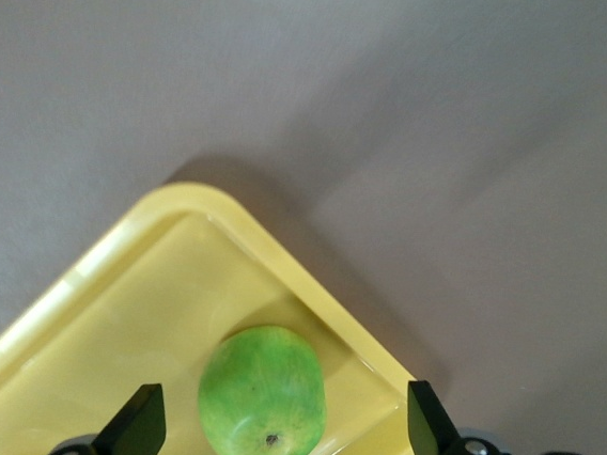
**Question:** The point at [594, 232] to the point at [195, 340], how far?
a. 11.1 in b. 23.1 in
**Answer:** a. 11.1 in

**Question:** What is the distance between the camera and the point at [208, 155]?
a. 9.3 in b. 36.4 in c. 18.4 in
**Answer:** a. 9.3 in

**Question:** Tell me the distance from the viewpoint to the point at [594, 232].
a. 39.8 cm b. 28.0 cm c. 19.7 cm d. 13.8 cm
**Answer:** b. 28.0 cm

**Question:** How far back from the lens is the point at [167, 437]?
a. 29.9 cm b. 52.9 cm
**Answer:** a. 29.9 cm

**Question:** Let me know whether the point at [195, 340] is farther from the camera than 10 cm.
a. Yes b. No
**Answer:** a. Yes

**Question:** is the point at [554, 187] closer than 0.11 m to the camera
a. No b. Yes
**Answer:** a. No

